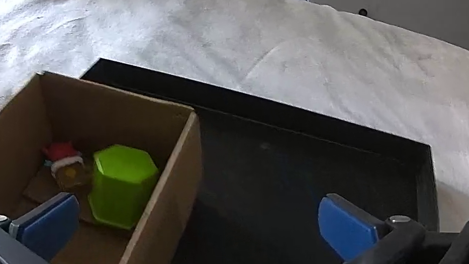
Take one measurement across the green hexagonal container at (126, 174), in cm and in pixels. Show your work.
Physical size ≈ 6.6 cm
Opposite edges: (113, 226), (130, 147)
Size in pixels = √((130 - 113)² + (226 - 147)²) = 81 px
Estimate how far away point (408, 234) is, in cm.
7.7
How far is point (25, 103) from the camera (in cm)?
29.8
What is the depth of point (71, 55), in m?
0.521
